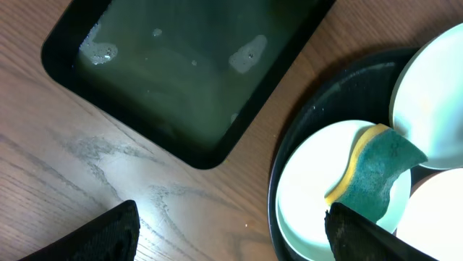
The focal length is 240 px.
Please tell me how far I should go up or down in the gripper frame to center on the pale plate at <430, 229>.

down by 20.3 cm

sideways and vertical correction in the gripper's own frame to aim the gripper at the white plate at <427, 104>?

right by 24.9 cm, down by 2.9 cm

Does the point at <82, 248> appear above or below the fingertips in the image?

below

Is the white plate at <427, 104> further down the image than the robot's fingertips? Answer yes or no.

no

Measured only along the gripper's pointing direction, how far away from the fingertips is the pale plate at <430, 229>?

16.9 cm

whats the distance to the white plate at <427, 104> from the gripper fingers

32.8 cm

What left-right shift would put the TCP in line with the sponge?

right by 16.8 cm

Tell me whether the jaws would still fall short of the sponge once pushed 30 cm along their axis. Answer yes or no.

no

